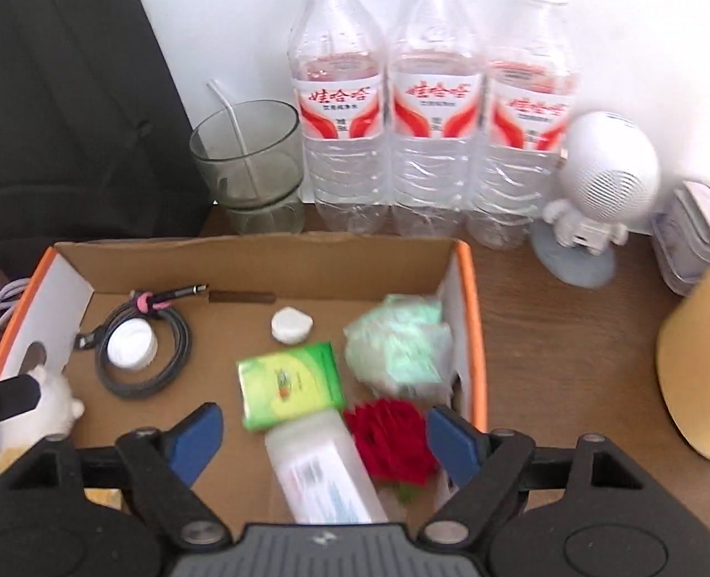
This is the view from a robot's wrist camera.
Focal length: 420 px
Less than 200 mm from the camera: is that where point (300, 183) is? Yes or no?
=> No.
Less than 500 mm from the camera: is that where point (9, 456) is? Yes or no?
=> Yes.
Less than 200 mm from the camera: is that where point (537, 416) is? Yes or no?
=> No.
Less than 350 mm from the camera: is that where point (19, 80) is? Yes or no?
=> Yes.
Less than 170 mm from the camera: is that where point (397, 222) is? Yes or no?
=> No.
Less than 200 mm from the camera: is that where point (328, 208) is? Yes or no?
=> No.
